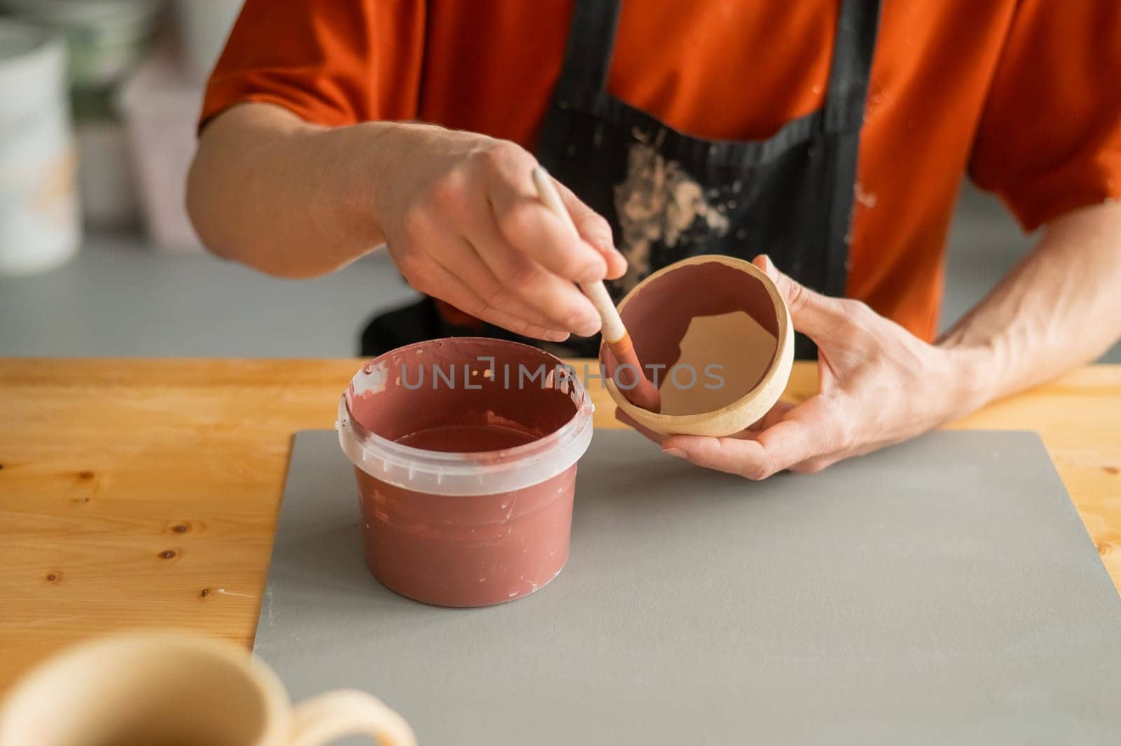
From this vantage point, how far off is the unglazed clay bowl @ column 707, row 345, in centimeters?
I'd estimate 85.9 cm.
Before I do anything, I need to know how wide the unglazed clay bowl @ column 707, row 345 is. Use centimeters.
Probably around 9.5 cm.
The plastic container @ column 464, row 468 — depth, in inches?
28.8 in or so.
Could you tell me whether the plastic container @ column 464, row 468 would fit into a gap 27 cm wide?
yes
